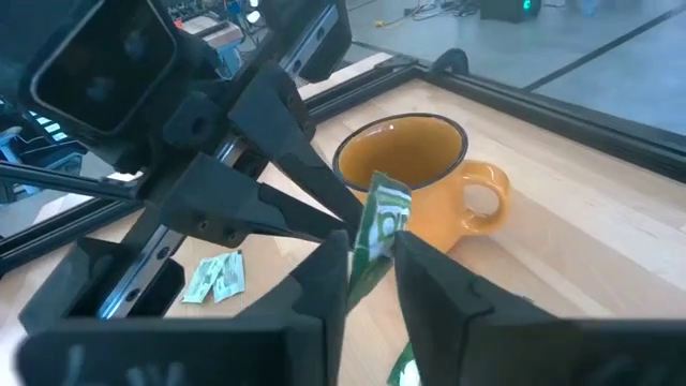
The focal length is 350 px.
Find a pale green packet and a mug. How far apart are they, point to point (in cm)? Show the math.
Pale green packet: pixel (389, 197), depth ≈ 11.6 cm
Mug: pixel (408, 146), depth ≈ 32.4 cm
Gap across the image ≈ 6.5 cm
Depth gap = 32.4 − 11.6 = 20.8 cm
Straight-line distance = √(gap across the image² + depth gap²) = √(6.5² + 20.8²) = 21.8 cm
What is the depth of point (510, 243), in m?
0.299
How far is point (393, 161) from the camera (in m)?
0.334
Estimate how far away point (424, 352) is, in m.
0.086
